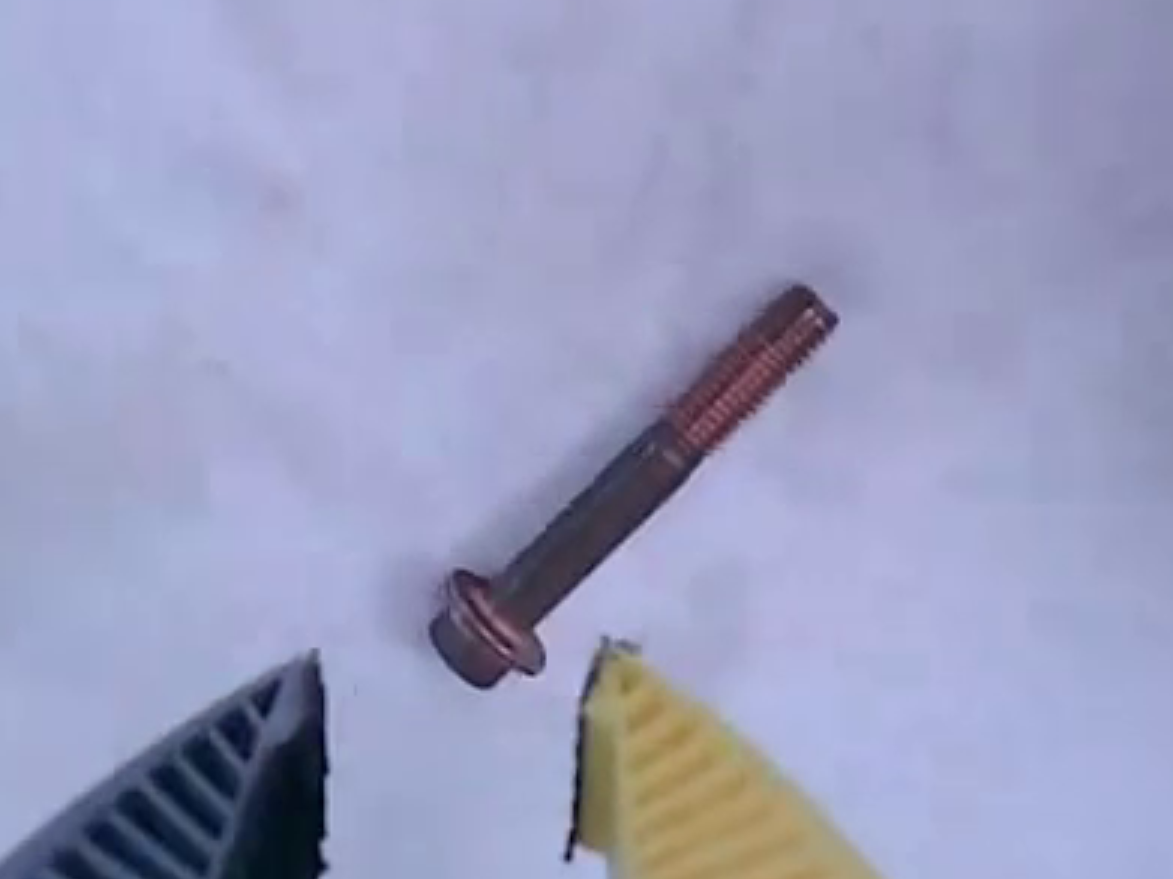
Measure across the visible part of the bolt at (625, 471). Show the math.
Physical span ≈ 7.7 cm
Edges: (452, 671), (781, 293)
Span in pixels = √((781 - 452)² + (671 - 293)²) = 501 px
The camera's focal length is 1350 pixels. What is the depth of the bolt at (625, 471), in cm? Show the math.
Depth = focal length × physical span / span in pixels = 1350 × 7.7 / 501 = 20.7 cm
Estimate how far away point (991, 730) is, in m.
0.225
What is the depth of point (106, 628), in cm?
21.9
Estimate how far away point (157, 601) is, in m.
0.217
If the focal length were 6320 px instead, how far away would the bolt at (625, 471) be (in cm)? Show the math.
Depth = focal length × physical span / span in pixels = 6320 × 7.7 / 501 = 97.1 cm
